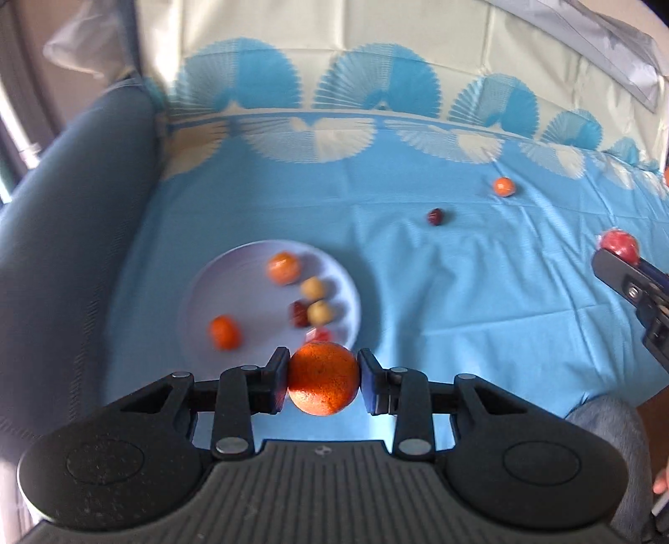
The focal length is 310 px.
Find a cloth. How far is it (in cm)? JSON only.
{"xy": [480, 293], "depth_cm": 36.0}
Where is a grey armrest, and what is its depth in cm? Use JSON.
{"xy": [70, 234], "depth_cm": 27.2}
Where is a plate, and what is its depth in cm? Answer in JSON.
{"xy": [234, 272], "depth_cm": 35.8}
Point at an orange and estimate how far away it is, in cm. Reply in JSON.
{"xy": [323, 378], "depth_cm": 12.5}
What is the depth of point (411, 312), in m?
0.34
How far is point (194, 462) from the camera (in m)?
0.05
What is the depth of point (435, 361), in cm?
31.0
